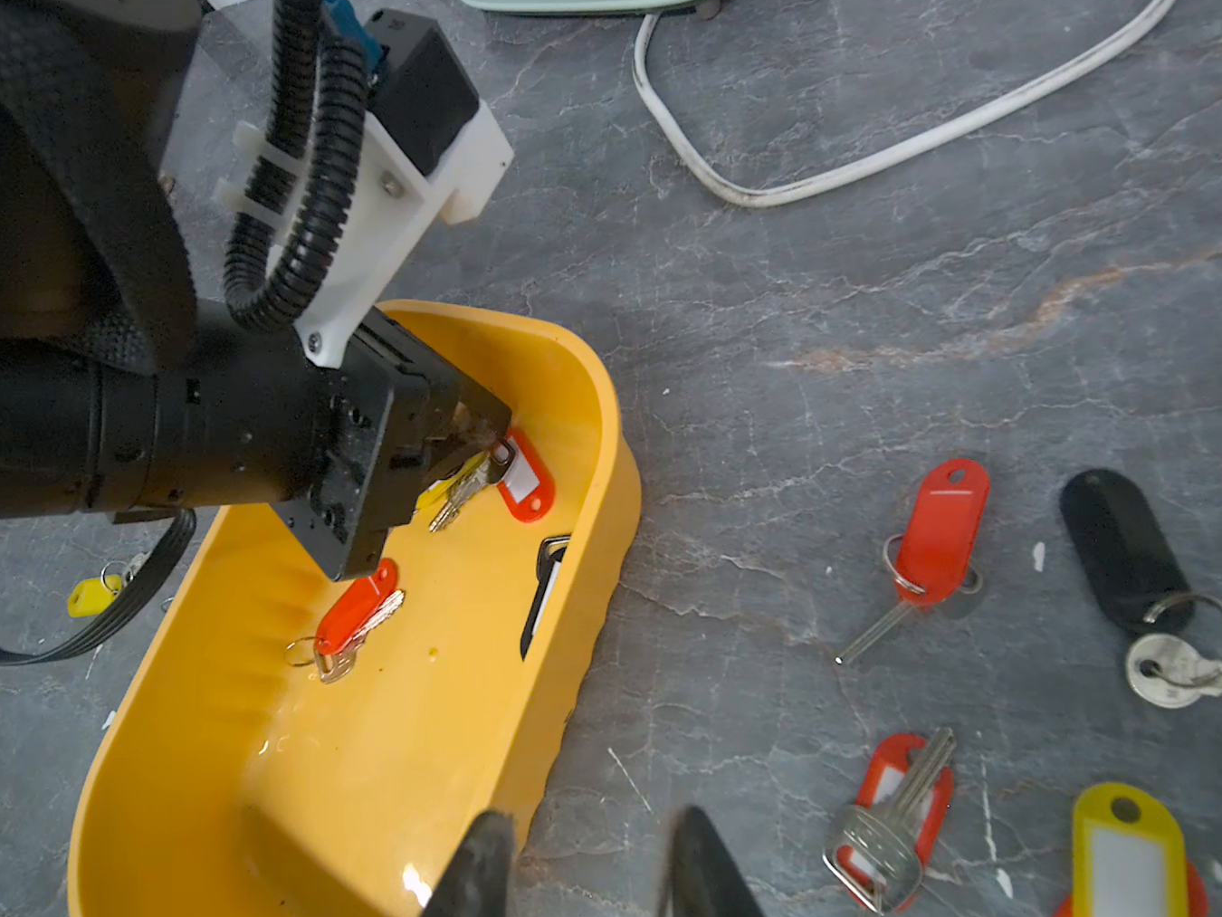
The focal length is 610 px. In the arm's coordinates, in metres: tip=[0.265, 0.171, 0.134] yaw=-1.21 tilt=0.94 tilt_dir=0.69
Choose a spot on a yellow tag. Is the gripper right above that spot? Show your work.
Yellow tag: pixel (1128, 846)
Spot straight below the gripper: (744, 788)
Gap right in the picture ≈ 0.099 m
Gap up in the picture ≈ -0.010 m
Picture right, in the arm's axes = (cos(yaw), sin(yaw)) = (cos(-1.21), sin(-1.21)) = (0.353, -0.936)
Picture up, in the arm's axes = (-sin(yaw), cos(yaw)) = (0.936, 0.353)
Move = gap right × picture right + gap up × picture up = 0.099 × (0.353, -0.936) + (-0.010) × (0.936, 0.353) = (0.026, -0.096) m
New position = tip + move = (0.265, 0.171) + (0.026, -0.096) = (0.291, 0.075) m
Length of the move = √(0.026² + (-0.096)²) = 0.099 m
Lined up (within 0.02 m)? 0.099 ≥ 0.02, so no
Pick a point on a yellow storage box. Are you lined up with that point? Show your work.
Yellow storage box: pixel (283, 801)
Spot straight below the gripper: (744, 788)
Gap right in the picture ≈ -0.199 m
Gap up in the picture ≈ -0.010 m
Picture right, in the arm's axes = (cos(yaw), sin(yaw)) = (cos(-1.21), sin(-1.21)) = (0.353, -0.936)
Picture up, in the arm's axes = (-sin(yaw), cos(yaw)) = (0.936, 0.353)
Move = gap right × picture right + gap up × picture up = -0.199 × (0.353, -0.936) + (-0.010) × (0.936, 0.353) = (-0.080, 0.183) m
New position = tip + move = (0.265, 0.171) + (-0.080, 0.183) = (0.185, 0.354) m
Length of the move = √((-0.080)² + 0.183²) = 0.200 m
Lined up (within 0.02 m)? 0.200 ≥ 0.02, so no
